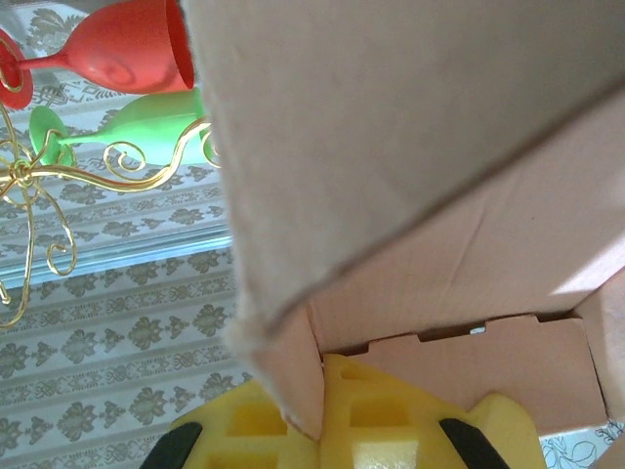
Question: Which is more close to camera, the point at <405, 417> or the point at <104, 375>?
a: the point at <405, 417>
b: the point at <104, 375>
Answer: a

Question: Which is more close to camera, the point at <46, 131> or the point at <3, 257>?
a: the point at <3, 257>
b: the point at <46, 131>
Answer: b

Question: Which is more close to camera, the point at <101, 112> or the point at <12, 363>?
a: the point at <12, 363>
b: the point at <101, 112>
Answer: b

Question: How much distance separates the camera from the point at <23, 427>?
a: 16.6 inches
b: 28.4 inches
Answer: b

